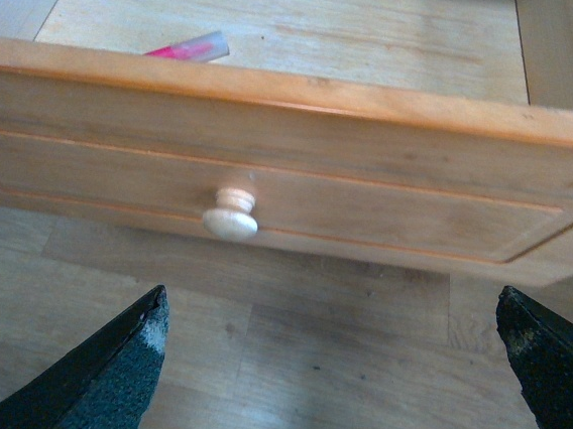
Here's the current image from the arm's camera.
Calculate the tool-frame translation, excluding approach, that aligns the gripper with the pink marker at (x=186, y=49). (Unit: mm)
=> 76 mm to the left; 29 mm up
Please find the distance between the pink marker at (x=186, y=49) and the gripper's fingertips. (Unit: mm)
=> 212 mm
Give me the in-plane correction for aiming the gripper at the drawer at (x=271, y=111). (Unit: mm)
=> 14 mm to the left; 33 mm up
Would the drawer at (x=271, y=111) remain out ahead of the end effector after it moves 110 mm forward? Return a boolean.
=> false
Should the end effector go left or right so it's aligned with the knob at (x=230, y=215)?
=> left
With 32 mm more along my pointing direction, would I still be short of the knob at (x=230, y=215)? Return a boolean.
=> true
